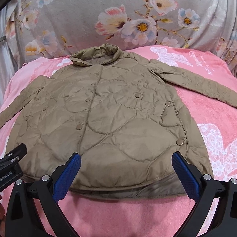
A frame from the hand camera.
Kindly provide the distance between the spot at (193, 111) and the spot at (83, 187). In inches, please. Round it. 12 in
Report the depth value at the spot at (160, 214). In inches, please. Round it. 5 in
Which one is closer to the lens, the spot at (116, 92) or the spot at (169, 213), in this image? the spot at (169, 213)
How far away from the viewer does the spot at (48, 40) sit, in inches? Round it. 20 in
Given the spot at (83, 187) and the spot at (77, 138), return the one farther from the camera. the spot at (77, 138)
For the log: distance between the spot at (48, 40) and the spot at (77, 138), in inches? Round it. 29 in
